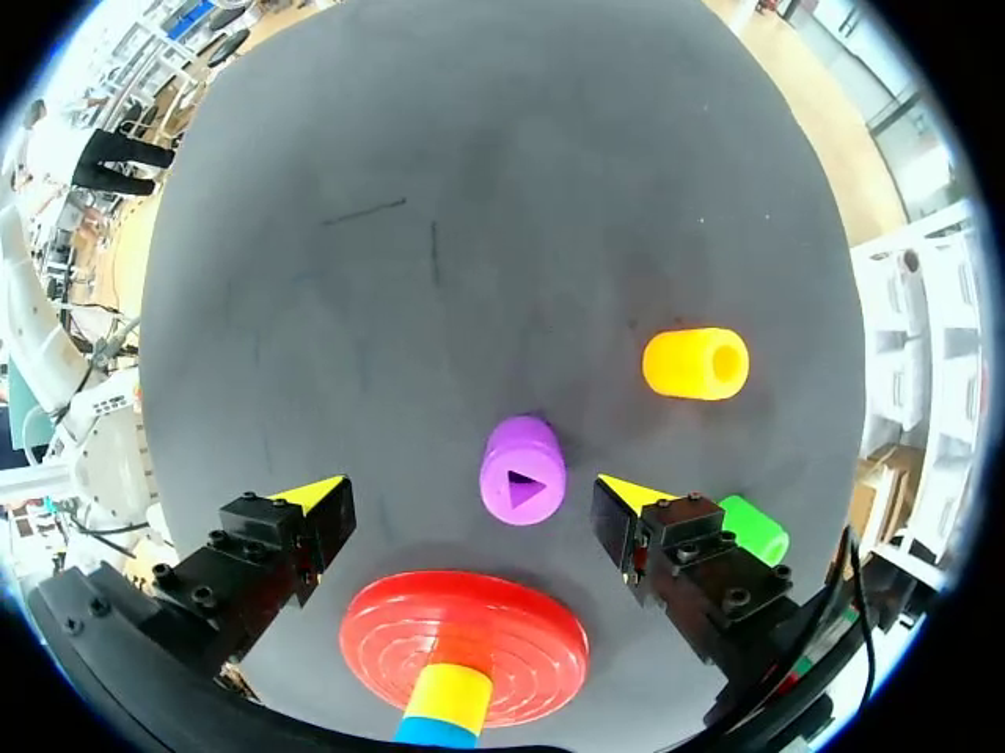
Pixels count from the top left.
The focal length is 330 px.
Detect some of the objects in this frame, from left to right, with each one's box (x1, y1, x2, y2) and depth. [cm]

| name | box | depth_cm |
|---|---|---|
| purple cylinder | [481, 416, 567, 526] | 10.8 |
| yellow cylinder | [642, 328, 749, 400] | 9.9 |

